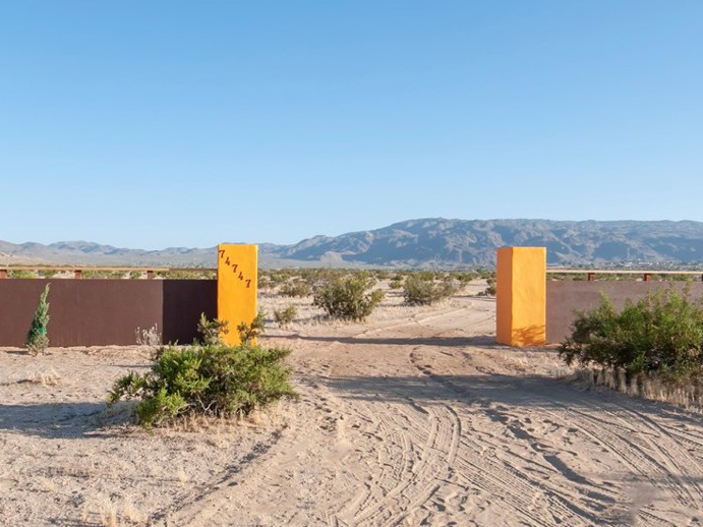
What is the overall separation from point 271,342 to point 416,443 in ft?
28.6

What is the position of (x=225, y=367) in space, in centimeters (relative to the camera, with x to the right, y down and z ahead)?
(-149, 124, 889)

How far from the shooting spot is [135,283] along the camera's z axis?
16427mm

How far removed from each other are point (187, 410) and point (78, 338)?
28.0 feet

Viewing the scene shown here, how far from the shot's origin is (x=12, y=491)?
21.4 feet

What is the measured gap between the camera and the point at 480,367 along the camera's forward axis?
13474 mm

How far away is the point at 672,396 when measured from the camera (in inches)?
401

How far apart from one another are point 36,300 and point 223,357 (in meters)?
9.06

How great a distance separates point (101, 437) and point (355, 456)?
2870 mm

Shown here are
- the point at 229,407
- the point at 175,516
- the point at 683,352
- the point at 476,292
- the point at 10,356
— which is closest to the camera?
the point at 175,516

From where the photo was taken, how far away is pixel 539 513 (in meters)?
6.01

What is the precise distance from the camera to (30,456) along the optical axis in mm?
7638

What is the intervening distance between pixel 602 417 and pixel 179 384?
5.23 metres

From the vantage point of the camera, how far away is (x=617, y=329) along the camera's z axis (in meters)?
11.3

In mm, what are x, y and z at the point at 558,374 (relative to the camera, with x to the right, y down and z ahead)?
(3574, 1927, 12632)

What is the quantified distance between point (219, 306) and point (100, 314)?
2817 mm

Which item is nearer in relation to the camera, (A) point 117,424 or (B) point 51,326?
(A) point 117,424

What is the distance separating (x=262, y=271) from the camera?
5635 centimetres

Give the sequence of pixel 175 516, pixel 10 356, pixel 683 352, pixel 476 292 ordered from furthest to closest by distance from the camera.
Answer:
pixel 476 292, pixel 10 356, pixel 683 352, pixel 175 516

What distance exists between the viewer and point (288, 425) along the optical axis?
349 inches

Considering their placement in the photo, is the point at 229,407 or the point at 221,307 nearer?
the point at 229,407

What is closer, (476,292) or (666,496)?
(666,496)

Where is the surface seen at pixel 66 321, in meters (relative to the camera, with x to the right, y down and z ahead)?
(-6.18, 1.26, 16.38)
